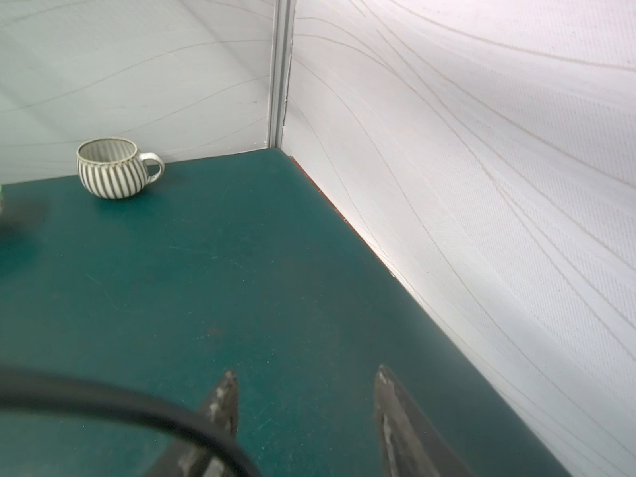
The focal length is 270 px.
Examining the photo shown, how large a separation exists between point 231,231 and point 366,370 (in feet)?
1.033

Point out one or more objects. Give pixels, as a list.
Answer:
- cord (77, 396)

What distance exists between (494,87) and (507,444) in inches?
15.91

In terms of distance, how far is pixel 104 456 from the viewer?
0.816 ft

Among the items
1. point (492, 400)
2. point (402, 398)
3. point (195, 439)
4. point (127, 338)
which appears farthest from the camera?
point (492, 400)

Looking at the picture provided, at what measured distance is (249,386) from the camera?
322 millimetres

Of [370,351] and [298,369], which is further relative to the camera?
[370,351]

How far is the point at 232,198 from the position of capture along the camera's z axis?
0.564m

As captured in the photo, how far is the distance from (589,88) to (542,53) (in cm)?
5.5

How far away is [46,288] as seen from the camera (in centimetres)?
34.1

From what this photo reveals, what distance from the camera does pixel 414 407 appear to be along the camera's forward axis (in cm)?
7.7

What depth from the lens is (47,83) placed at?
0.433 metres

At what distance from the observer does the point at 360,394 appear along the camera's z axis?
348mm

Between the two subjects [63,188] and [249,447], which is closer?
[249,447]

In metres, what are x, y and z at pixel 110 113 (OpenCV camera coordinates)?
(-0.417, -0.233, 0.507)

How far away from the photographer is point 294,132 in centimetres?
68.8

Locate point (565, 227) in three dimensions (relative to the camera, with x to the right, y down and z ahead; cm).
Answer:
(26.5, -1.1, 30.4)

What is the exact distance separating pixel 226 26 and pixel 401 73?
14.90 inches
